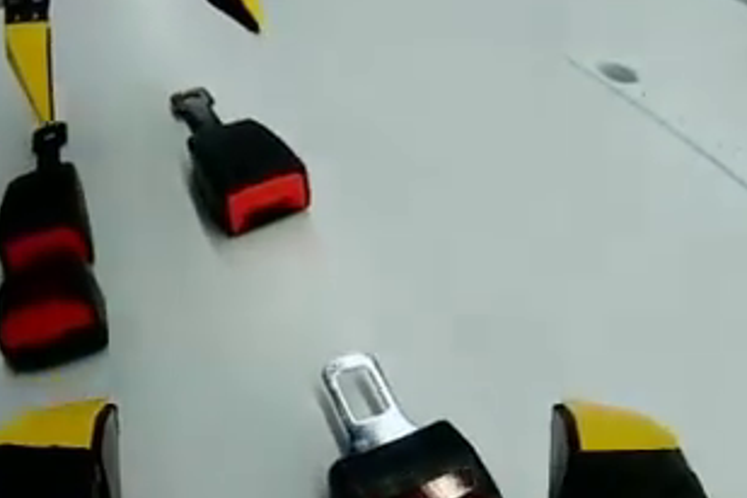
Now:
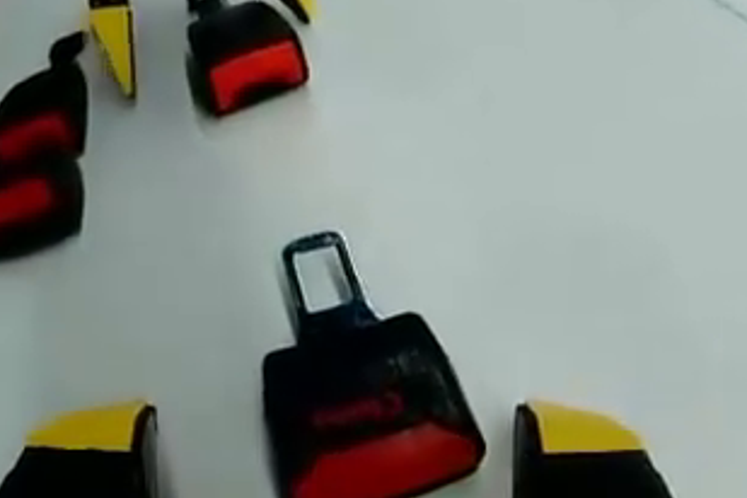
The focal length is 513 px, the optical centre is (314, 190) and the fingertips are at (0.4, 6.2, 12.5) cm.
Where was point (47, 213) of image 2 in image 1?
[79, 331]
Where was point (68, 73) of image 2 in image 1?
[61, 173]
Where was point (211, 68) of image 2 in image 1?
[227, 194]
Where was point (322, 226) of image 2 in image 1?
[350, 347]
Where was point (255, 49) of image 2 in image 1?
[266, 179]
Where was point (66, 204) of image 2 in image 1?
[96, 321]
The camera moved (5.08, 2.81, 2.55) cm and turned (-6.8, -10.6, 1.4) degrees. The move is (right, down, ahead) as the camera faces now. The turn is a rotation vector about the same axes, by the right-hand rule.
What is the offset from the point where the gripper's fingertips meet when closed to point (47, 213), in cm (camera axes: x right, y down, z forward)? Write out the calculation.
Same point in image 1: (79, 331)
Lens distortion: noticeable, but triangulation still works here
Without the rotation = (79, 331) rotated by (6.8, 10.6, -1.4) degrees = (193, 265)
Shift in x = 193 − 47 = 146 px
Pixels from centre = 193 − 314 = -121 px
Depth = (focal length × move right − pixels from centre × move ahead) ÷ shift = (513 × 5.08 − (-121) × 2.55) ÷ 146 = (2606.04 − (-308.55)) ÷ 146 = 2914.59 ÷ 146 = 20.0 cm
Right of the camera ≈ -11.5 cm
Down from the camera ≈ 1.0 cm
From the fingertips = (right, down, depth) − fingertips = (-11.5, 1.0, 20.0) − (0.4, 6.2, 12.5) = (-11.9, -5.2, 7.5) cm
Between the fingers? no
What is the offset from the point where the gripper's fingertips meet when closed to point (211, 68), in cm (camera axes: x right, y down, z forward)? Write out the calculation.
Same point in image 1: (227, 194)
Lens distortion: small
Without the rotation = (227, 194) rotated by (6.8, 10.6, -1.4) degrees = (322, 134)
Shift in x = 322 − 211 = 111 px
Pixels from centre = 322 − 314 = 8 px
Depth = (focal length × move right − pixels from centre × move ahead) ÷ shift = (513 × 5.08 − 8 × 2.55) ÷ 111 = (2606.04 − 20.4) ÷ 111 = 2585.64 ÷ 111 = 23.3 cm
Right of the camera ≈ -4.8 cm
Down from the camera ≈ -5.7 cm
From the fingertips = (right, down, depth) − fingertips = (-4.8, -5.7, 23.3) − (0.4, 6.2, 12.5) = (-5.2, -11.9, 10.8) cm
Between the fingers? no
